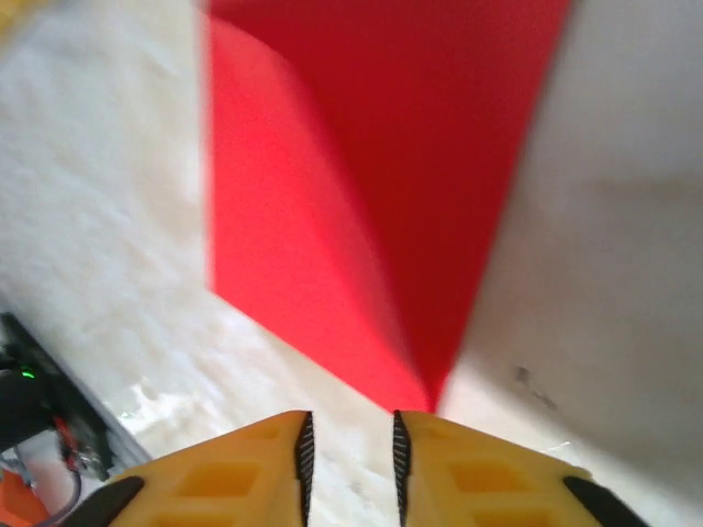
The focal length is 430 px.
Q: Determine the axial distance between the fingertips and the red sheet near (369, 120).
A: about 3.5 cm
Q: how about the red sheet, up or down from the gripper axis in the gripper cam?
A: up
Q: Relative to the gripper, how far over to the left or right is the red sheet?
A: right 0.4 cm
